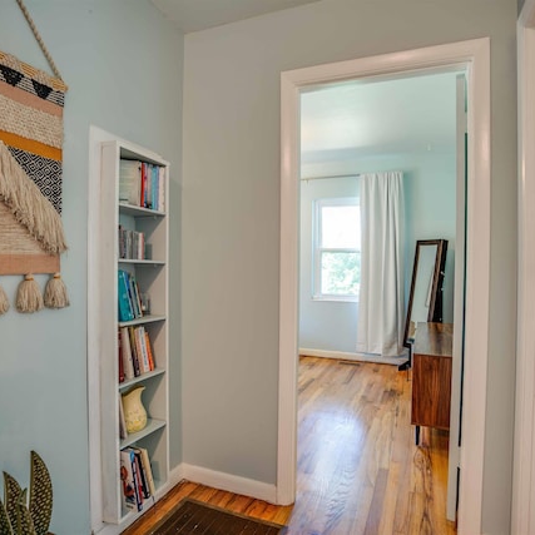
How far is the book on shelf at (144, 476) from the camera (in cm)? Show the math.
Edge pixels: (139, 448), (150, 497)
Real span: about 23.2 cm
Span in the image = sqrt((150 - 139)^2 + (497 - 448)^2) = 50 px
Focal length: about 370 px
Distance = focal length * real span / span in the image = 370 * 23.2 / 50 = 171.7 cm
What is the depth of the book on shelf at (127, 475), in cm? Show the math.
Edge pixels: (125, 449), (129, 509)
Real span: about 26.8 cm
Span in the image = sqrt((129 - 125)^2 + (509 - 449)^2) = 60 px
Distance = focal length * real span / span in the image = 370 * 26.8 / 60 = 165.3 cm
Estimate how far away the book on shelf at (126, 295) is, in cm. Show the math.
Edge pixels: (122, 270), (126, 321)
Real span: about 23.2 cm
Span in the image = sqrt((126 - 122)^2 + (321 - 270)^2) = 51 px
Distance = focal length * real span / span in the image = 370 * 23.2 / 51 = 168.3 cm
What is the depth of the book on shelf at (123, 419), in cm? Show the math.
Edge pixels: (121, 394), (124, 439)
Real span: about 19.8 cm
Span in the image = sqrt((124 - 121)^2 + (439 - 394)^2) = 45 px
Distance = focal length * real span / span in the image = 370 * 19.8 / 45 = 162.8 cm
